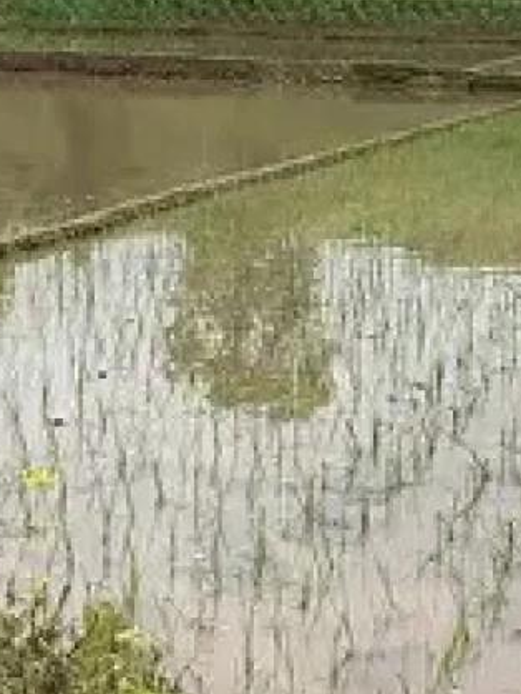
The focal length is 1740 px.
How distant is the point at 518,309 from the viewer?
8782 mm

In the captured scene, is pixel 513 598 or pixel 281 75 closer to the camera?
pixel 513 598

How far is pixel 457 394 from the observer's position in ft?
23.3

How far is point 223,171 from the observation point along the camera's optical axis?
46.7 ft

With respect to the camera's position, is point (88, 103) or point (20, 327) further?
point (88, 103)

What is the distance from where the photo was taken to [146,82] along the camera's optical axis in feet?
71.1

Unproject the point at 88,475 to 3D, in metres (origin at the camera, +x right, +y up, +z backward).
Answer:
(-0.58, -0.43, -5.94)

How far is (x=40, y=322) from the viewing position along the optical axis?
331 inches

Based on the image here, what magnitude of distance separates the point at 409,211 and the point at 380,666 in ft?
26.0

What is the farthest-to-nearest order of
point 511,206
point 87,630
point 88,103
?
point 88,103
point 511,206
point 87,630

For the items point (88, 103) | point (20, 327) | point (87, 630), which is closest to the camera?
point (87, 630)

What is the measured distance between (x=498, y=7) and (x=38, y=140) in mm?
12612

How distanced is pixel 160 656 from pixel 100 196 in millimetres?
8827

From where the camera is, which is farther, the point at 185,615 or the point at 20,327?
the point at 20,327

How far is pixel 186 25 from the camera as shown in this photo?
26745 millimetres

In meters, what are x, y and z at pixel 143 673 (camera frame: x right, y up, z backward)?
(-0.26, -0.72, -3.89)

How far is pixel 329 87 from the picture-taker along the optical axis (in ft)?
71.7

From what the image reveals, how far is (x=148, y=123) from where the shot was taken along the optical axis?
17.8 m

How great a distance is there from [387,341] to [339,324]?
409 millimetres

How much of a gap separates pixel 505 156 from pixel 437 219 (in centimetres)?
331

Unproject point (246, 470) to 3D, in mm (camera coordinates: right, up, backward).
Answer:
(-48, -428, -6064)

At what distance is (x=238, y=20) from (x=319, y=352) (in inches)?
775

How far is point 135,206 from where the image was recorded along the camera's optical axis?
11732 millimetres
